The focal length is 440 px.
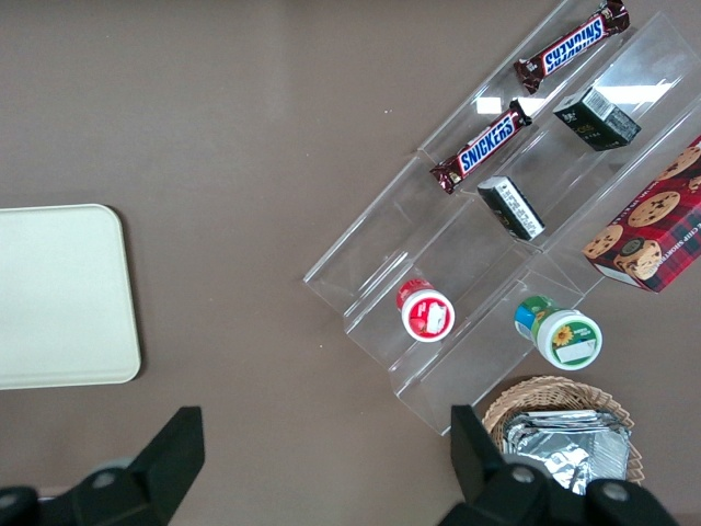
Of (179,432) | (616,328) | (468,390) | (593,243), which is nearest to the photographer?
(179,432)

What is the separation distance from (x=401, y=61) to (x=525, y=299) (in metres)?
0.332

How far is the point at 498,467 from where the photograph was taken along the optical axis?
10.4 centimetres

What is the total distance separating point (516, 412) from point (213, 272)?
0.463 m

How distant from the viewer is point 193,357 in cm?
62.1

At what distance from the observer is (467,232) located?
587mm

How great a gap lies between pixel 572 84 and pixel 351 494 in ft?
2.098

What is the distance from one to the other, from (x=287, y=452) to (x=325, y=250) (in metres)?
0.306

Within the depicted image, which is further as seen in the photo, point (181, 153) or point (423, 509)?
point (423, 509)

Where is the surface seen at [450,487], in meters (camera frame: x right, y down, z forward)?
(0.144, 0.349, 0.671)

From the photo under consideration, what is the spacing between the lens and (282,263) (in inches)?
23.55

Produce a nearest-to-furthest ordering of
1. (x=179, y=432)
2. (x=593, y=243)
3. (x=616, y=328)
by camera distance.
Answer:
1. (x=179, y=432)
2. (x=593, y=243)
3. (x=616, y=328)

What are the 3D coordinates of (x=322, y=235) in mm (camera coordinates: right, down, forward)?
(-47, -34, 592)

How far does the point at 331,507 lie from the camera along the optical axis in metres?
0.658

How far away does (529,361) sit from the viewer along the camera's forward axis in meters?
0.622

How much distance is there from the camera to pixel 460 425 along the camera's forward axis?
124mm

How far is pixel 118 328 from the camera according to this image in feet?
2.010

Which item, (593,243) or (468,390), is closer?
(593,243)

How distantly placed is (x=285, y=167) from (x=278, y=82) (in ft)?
0.349

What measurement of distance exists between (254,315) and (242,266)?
70 mm

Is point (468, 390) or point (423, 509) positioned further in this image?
point (423, 509)

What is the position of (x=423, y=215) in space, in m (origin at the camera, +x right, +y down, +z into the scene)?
(0.089, -0.060, 0.585)

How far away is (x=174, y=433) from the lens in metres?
0.120
